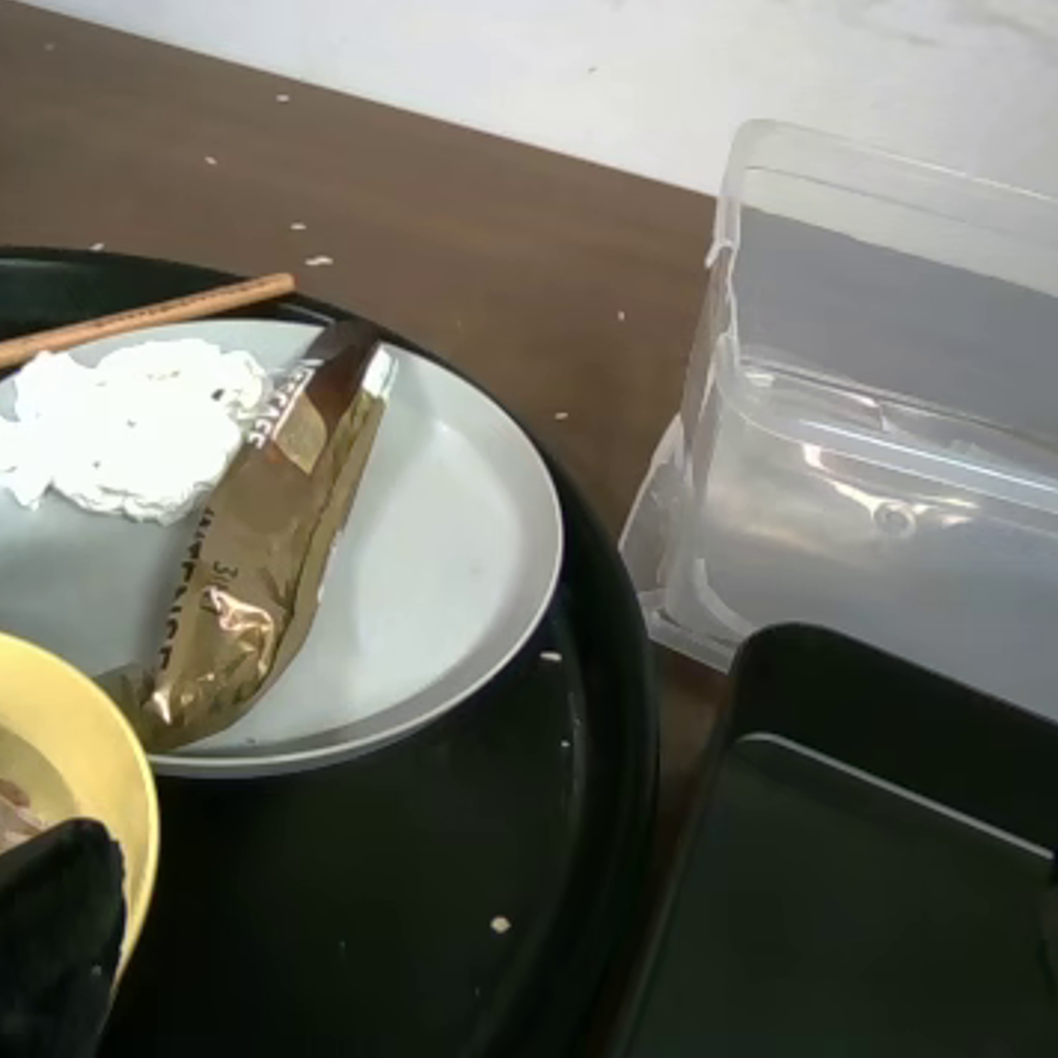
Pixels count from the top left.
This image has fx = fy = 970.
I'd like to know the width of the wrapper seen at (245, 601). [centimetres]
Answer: 3.6
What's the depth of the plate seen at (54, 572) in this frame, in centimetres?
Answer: 27.7
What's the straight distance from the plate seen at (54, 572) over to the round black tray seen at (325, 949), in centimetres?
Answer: 13.7
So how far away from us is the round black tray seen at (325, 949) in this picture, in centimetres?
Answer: 22.0
